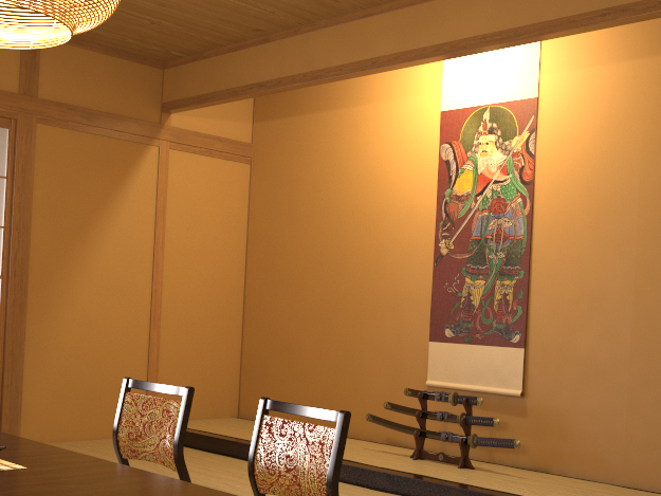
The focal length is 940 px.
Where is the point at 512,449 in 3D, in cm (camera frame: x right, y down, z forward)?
(100, 111, 519)

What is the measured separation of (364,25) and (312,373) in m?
2.35

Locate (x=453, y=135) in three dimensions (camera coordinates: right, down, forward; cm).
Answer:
(72, -66, 564)

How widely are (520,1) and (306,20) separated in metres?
1.33

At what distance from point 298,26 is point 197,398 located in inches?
103

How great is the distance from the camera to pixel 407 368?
5723 mm

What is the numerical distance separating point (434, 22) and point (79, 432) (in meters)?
3.23

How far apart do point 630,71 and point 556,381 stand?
163 centimetres

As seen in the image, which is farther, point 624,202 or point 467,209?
point 467,209

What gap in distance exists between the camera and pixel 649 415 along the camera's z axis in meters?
4.70

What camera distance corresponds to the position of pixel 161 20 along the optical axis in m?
5.37

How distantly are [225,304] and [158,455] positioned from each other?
276cm

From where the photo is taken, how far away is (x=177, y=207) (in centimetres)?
635

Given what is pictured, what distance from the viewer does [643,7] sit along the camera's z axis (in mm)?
4034

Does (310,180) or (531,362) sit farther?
(310,180)

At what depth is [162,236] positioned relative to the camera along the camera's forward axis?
6.24m

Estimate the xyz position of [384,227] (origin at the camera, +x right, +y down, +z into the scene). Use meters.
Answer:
(0.33, -0.12, 5.94)

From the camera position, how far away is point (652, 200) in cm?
480

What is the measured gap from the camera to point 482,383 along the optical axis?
5.34m

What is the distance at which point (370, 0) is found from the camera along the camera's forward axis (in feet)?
16.2

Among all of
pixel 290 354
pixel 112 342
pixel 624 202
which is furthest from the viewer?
pixel 290 354

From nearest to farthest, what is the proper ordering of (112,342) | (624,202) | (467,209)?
(624,202) < (467,209) < (112,342)
